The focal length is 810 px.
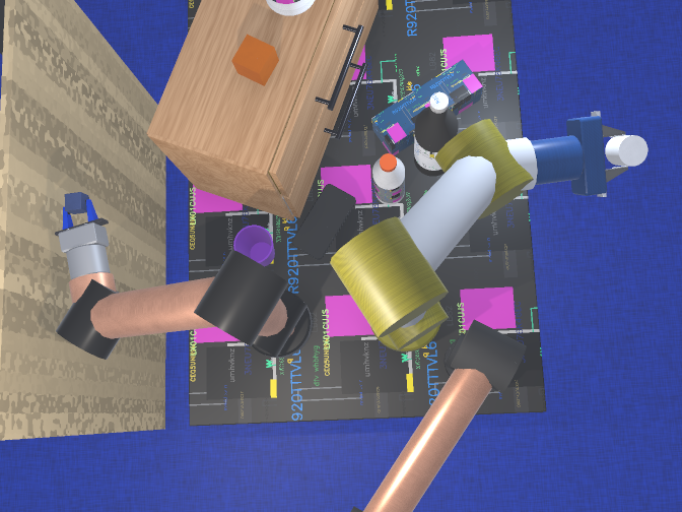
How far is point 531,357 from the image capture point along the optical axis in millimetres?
1523

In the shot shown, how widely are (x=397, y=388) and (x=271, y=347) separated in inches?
10.66

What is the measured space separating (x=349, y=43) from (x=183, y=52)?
1.084 ft

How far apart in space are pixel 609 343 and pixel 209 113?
56.67 inches

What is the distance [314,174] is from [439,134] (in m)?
0.303

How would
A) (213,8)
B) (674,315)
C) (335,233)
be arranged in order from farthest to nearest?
(674,315)
(335,233)
(213,8)

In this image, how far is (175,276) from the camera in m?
2.411

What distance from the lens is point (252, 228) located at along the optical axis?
1.524 metres

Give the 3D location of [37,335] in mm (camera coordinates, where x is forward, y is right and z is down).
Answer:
(1539, -576, 151)

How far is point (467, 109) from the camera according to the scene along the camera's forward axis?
162.4cm

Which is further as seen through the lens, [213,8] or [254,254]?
[254,254]

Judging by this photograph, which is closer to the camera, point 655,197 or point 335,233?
point 335,233

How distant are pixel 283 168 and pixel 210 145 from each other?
0.124m

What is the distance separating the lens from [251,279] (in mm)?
1142

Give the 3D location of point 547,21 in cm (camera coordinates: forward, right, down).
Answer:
(247.1, 62.8, -71.2)

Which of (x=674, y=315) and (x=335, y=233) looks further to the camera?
(x=674, y=315)

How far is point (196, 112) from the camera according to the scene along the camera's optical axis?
52.19 inches

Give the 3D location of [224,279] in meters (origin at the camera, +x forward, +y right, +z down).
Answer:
(1.151, -0.165, 0.034)

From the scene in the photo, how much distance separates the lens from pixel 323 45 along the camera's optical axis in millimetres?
1339

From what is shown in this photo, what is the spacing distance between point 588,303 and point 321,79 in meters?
1.247

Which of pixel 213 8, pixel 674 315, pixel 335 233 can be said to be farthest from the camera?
pixel 674 315

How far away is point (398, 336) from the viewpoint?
1.374 metres

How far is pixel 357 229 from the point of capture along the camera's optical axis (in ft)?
5.233
